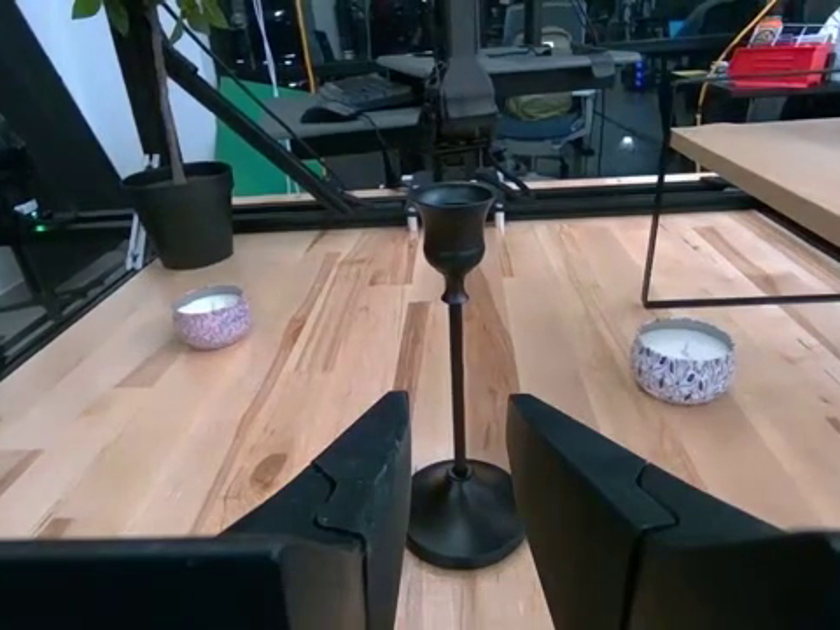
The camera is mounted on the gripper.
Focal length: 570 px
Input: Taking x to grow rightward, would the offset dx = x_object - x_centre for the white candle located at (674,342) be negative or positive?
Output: positive
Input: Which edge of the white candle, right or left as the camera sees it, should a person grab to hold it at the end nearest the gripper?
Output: left
